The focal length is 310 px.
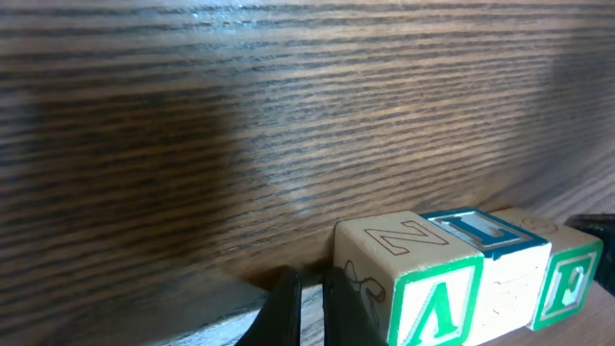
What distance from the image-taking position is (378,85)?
91 mm

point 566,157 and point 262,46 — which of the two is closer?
point 262,46

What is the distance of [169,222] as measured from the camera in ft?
0.255

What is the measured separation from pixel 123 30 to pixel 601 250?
15.8 centimetres

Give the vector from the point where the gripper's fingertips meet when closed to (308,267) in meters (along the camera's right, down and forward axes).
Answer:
(0.001, -0.004, 0.003)

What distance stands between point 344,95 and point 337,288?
51 millimetres

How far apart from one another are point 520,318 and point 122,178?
12.2 centimetres

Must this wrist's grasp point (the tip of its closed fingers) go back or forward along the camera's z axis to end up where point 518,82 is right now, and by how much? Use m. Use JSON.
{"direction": "forward", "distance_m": 0.018}

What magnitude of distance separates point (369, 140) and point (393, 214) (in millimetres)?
27

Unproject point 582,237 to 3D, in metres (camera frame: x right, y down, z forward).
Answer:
(0.096, 0.022, 0.108)

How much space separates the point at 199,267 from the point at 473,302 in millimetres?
75

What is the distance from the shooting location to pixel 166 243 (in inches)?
3.10

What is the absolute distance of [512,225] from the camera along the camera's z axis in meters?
0.105

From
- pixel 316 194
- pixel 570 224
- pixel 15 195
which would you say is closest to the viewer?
pixel 15 195

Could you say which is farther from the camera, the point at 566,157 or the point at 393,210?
the point at 566,157

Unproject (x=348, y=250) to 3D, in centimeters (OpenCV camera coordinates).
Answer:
(1.2, 2.2, 9.1)

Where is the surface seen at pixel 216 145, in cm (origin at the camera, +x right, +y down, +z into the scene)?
(-2.3, -0.7, 7.7)

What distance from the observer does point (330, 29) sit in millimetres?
81

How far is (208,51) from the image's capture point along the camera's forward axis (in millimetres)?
71

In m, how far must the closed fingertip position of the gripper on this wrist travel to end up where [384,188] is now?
0.039

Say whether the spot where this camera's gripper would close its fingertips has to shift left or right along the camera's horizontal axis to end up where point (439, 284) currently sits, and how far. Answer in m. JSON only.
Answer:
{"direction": "right", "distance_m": 0.034}

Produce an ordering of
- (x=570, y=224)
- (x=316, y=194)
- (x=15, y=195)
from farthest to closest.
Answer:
(x=570, y=224)
(x=316, y=194)
(x=15, y=195)

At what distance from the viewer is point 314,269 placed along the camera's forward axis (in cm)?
9.9

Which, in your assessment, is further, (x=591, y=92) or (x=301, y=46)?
(x=591, y=92)

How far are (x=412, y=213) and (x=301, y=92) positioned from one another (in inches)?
2.20

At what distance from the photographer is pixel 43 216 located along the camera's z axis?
0.067 meters

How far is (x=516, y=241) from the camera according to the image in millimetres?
95
